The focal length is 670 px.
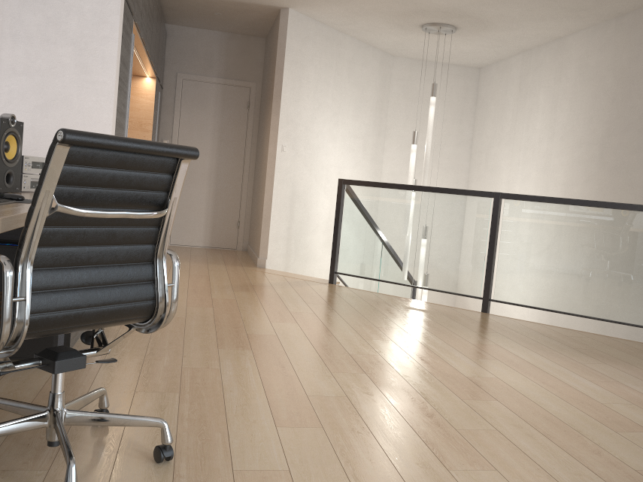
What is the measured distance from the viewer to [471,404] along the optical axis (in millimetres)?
2985

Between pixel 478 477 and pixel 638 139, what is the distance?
4.30m

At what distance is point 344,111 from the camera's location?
7.89 metres

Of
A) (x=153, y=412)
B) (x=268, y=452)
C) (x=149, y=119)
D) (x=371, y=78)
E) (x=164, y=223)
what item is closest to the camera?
(x=164, y=223)

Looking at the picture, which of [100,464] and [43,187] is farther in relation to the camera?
[100,464]

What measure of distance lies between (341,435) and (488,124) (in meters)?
6.76

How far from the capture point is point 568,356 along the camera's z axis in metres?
4.13

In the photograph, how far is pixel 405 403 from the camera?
115 inches

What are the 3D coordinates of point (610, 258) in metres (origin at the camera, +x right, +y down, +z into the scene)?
(2.17, 0.13, 4.95)

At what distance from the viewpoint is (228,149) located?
27.6ft

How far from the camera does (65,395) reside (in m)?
2.66

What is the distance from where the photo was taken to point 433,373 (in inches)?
136

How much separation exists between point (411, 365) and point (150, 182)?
2085 millimetres

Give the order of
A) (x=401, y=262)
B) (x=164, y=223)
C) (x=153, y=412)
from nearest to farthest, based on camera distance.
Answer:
(x=164, y=223) → (x=153, y=412) → (x=401, y=262)

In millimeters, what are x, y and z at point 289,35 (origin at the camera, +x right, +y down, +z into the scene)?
(-326, -2123, 6884)

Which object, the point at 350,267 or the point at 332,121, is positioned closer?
the point at 350,267

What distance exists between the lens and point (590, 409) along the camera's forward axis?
3.07 meters

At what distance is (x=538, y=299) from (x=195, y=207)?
15.3 feet

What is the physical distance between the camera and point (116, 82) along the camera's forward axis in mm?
3838

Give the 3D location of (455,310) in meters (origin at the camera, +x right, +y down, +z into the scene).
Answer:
(1.11, 0.57, 5.49)

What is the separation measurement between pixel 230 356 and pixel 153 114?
168 inches

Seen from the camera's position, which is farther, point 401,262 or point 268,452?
point 401,262

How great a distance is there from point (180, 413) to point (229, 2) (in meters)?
5.31
